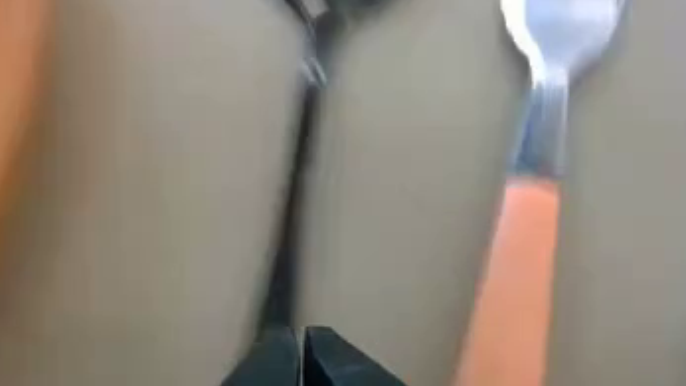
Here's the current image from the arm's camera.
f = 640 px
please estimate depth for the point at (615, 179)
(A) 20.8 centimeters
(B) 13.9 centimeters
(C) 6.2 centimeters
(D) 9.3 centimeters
(B) 13.9 centimeters
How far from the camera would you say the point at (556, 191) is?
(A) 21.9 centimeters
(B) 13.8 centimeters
(B) 13.8 centimeters
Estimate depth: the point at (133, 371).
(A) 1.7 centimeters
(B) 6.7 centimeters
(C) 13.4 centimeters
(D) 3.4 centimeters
(C) 13.4 centimeters
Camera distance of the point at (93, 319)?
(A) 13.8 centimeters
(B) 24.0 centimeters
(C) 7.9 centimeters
(A) 13.8 centimeters
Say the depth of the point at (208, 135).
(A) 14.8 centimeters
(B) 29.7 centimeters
(A) 14.8 centimeters
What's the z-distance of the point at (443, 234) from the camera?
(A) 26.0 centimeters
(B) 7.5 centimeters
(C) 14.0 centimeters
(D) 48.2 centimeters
(C) 14.0 centimeters
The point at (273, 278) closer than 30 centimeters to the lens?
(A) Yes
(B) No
(A) Yes
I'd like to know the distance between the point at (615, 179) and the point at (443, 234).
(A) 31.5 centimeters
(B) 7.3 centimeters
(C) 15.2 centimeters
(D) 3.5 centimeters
(D) 3.5 centimeters
